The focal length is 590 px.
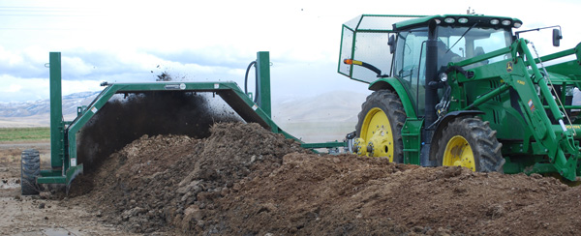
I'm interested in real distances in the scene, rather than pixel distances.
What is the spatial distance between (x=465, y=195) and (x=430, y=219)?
42 cm

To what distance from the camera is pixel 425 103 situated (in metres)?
7.38

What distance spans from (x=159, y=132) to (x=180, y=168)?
259 centimetres

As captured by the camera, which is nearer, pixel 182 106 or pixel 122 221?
pixel 122 221

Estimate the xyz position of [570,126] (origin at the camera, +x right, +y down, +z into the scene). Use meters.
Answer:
(2.73, 0.08, 5.71)

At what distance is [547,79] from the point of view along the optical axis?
6266 mm

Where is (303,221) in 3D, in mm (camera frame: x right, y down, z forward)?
(116, 915, 5215)

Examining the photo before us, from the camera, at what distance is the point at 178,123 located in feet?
35.0

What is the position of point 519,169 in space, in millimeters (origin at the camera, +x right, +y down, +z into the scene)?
(2500, 565, 6414)

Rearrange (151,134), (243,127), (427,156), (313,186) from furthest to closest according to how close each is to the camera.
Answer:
1. (151,134)
2. (243,127)
3. (427,156)
4. (313,186)

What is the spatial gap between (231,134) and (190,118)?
102 inches

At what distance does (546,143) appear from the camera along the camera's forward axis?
5699mm

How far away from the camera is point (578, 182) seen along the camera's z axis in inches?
227

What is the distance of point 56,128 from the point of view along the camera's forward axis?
9.60 m

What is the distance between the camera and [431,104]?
287 inches

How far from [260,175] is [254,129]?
1.54 meters

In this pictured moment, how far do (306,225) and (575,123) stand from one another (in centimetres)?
327

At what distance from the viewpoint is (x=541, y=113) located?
5707 millimetres

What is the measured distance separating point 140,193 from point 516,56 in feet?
16.4

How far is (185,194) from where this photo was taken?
6930mm

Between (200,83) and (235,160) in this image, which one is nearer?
(235,160)

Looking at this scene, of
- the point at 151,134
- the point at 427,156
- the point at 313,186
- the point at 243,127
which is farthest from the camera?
the point at 151,134

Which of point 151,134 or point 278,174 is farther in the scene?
point 151,134
